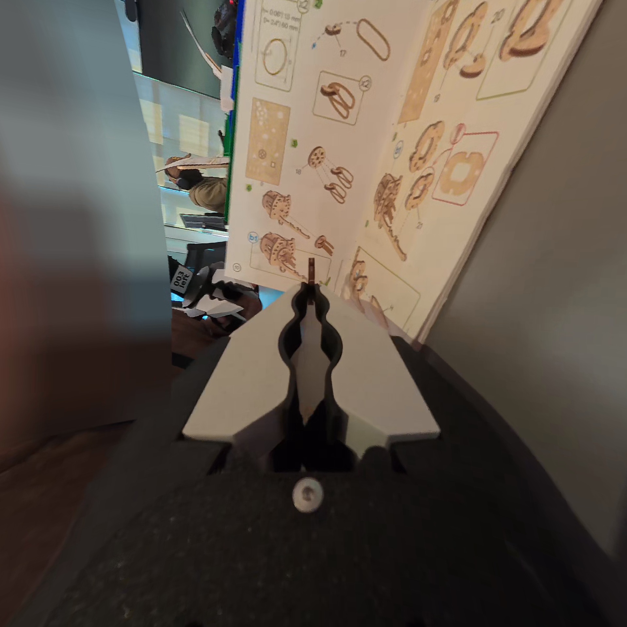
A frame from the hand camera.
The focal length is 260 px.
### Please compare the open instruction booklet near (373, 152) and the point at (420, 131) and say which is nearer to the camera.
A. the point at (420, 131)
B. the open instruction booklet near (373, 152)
A.

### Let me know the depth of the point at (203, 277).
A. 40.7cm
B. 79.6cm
A.

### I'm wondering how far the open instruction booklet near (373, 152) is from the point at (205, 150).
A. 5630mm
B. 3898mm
A.

